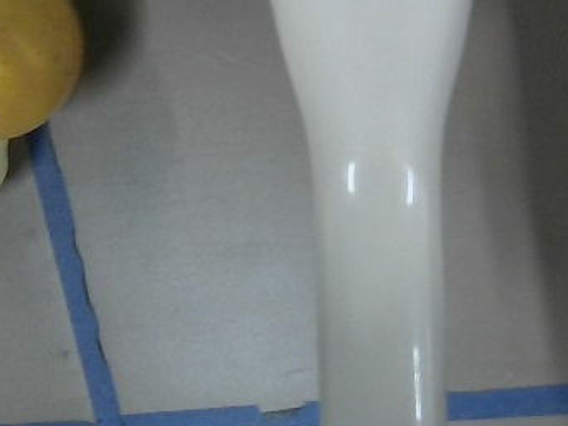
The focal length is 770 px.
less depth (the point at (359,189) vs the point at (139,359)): point at (359,189)
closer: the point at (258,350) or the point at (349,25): point at (349,25)
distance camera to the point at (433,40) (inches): 5.1
